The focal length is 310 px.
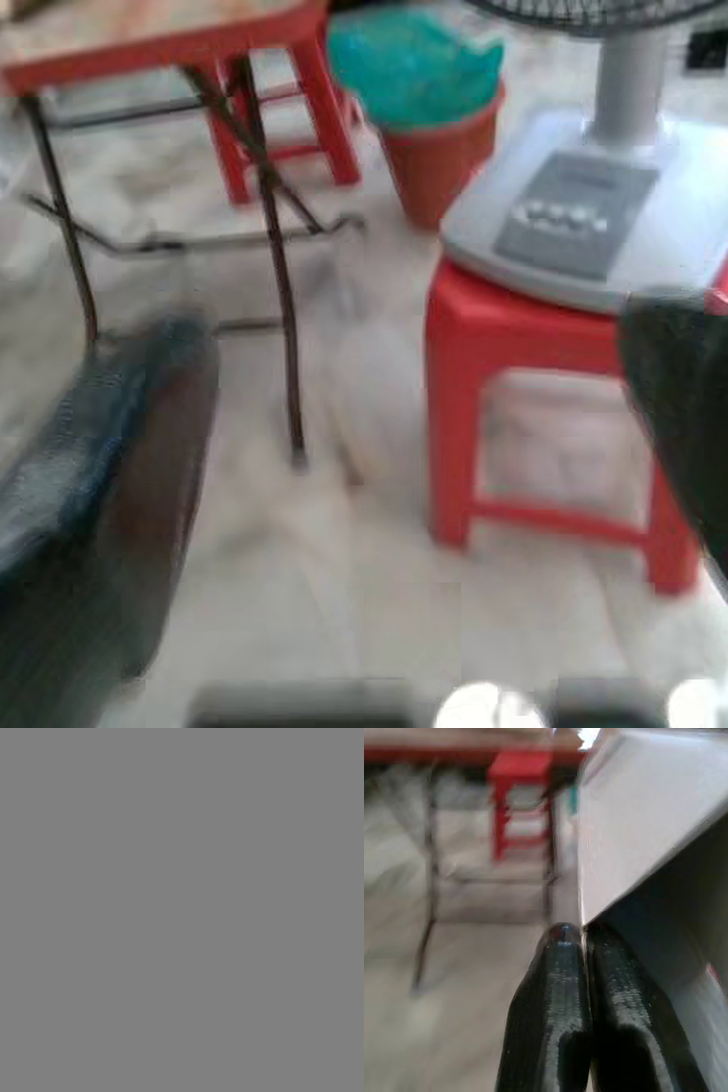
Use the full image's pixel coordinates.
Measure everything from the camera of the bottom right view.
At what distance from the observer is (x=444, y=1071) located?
0.80 metres

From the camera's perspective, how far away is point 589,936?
0.08 m

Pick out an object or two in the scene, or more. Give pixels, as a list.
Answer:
- white box (667, 842)

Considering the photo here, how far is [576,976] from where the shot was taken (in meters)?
0.06

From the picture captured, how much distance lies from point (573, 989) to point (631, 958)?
1.7 cm

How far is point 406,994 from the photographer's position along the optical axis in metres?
0.96

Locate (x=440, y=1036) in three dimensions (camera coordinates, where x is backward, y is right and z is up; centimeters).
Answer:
(-86.0, -29.1, -34.8)

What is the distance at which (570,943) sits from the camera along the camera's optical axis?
73mm

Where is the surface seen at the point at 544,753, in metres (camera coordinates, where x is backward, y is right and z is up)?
(-0.399, -0.001, 0.203)

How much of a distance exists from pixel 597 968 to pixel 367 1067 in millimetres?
978

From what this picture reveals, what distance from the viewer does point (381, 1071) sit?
814 mm

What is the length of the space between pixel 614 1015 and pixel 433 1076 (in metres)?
0.89

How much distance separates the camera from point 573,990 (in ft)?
0.20

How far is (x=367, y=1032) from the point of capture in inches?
34.70
